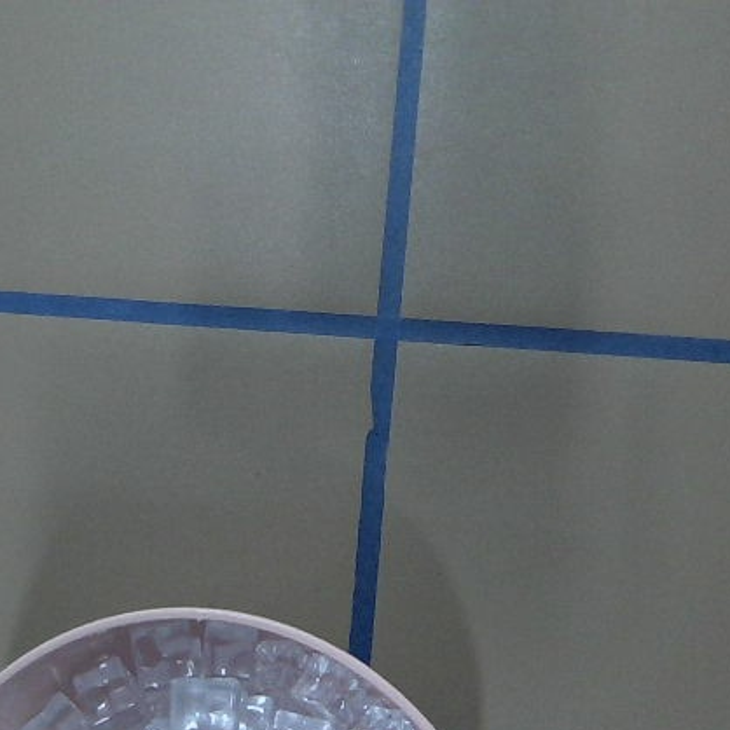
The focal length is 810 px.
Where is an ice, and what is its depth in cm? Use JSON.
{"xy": [205, 706], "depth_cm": 28.4}
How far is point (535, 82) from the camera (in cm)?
35.4
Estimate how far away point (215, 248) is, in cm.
36.4
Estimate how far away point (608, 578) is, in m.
0.34
